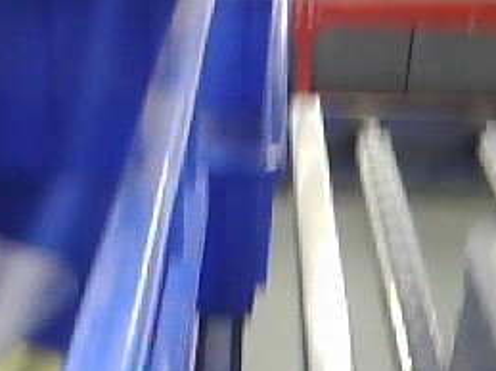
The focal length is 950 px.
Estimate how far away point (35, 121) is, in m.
0.67
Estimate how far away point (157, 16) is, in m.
0.64
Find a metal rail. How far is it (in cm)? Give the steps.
Location: (414, 337)
Endpoints: (386, 303), (431, 295)
Apparent span = √((431 − 386)² + (303 − 295)²) = 46 px
Real span ≈ 4.5 cm
Depth = focal length × real span ÷ apparent span = 950 × 4.5 ÷ 46 = 92.9 cm
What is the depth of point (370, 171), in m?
1.18
